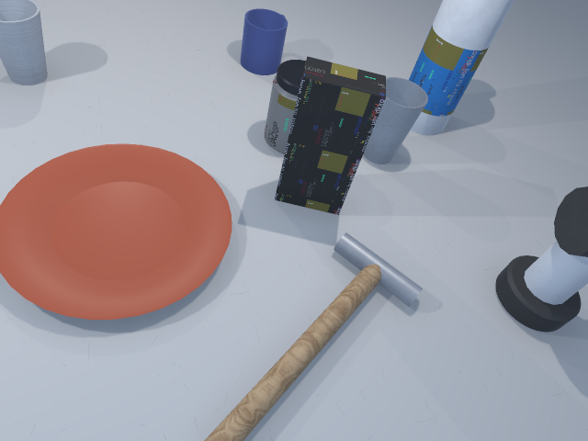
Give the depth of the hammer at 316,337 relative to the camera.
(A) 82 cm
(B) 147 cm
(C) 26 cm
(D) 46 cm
(D)
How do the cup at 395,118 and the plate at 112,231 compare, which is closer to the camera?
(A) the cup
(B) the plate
(B)
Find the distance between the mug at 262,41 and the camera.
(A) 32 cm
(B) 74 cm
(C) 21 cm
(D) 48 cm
(B)
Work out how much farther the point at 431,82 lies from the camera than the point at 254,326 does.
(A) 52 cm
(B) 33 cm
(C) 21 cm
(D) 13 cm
(C)
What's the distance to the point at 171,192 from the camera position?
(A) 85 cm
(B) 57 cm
(B)
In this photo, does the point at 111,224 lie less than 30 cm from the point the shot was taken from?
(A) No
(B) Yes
(A)
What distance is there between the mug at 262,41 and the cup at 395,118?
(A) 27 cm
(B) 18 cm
(A)
